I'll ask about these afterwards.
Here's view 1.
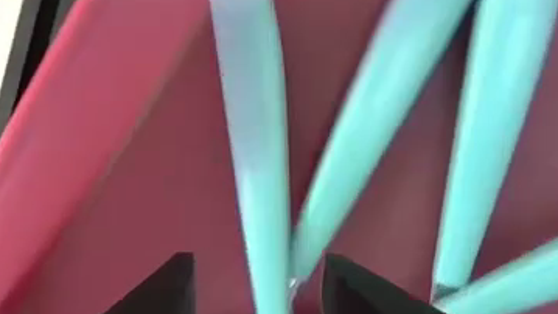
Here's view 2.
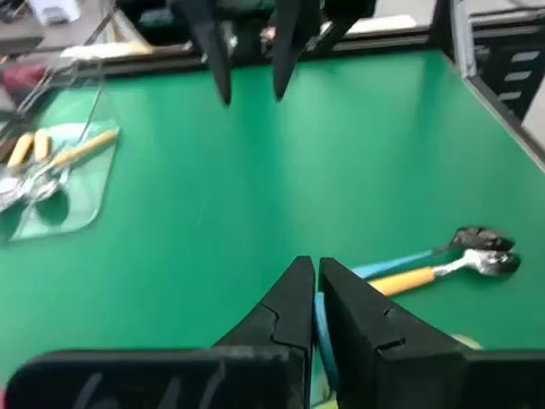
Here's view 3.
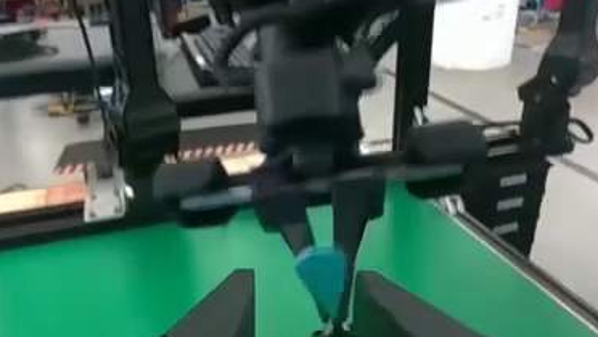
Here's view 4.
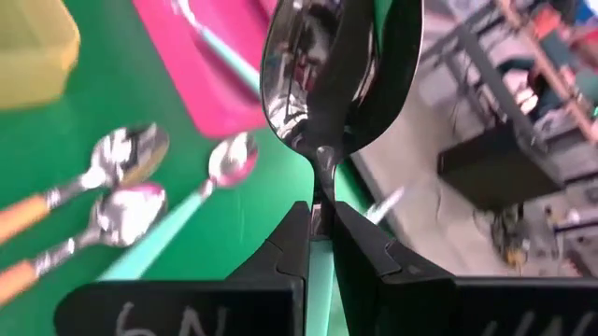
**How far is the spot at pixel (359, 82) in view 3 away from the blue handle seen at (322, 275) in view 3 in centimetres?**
Approx. 10.4 cm

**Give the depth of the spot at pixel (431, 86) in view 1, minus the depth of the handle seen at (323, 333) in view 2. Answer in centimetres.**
7.1 cm

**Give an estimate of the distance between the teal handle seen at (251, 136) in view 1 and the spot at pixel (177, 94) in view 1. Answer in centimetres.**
Approx. 3.2 cm

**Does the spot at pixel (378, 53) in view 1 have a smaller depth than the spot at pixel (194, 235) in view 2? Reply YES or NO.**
YES

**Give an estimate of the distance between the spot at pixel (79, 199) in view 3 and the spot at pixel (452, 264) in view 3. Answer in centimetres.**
Approx. 48.2 cm

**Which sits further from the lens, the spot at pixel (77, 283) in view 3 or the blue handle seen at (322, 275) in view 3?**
The spot at pixel (77, 283) in view 3

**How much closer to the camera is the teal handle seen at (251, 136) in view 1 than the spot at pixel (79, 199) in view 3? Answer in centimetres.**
53.1 cm

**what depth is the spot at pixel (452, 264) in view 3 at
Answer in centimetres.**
Approx. 56.2 cm

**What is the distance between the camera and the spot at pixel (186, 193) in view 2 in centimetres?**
Approx. 45.5 cm

